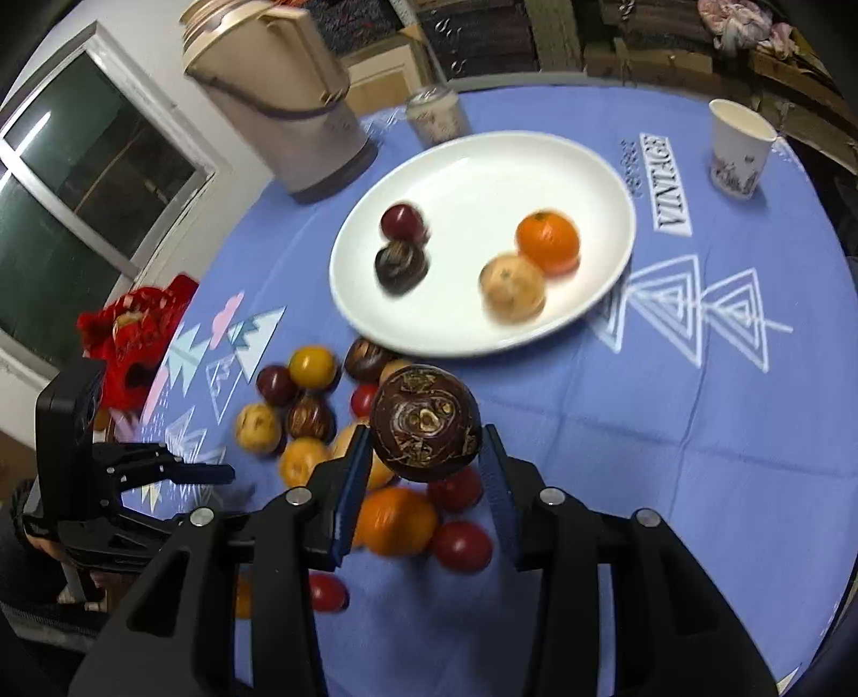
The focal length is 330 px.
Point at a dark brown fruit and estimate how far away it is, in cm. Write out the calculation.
Location: (424, 420)
Edges: (415, 365), (435, 480)
Span in the image = √((435 − 415)² + (480 − 365)²) = 117 px
True span ≈ 4.2 cm
Distance from the camera = focal length × true span ÷ span in the image = 330 × 4.2 ÷ 117 = 11.8 cm
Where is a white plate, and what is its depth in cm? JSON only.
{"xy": [475, 187], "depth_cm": 29.4}
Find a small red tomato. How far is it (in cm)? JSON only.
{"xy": [460, 545], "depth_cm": 15.2}
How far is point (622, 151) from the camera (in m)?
0.253
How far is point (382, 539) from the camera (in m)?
0.156
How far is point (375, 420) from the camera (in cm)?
11.6
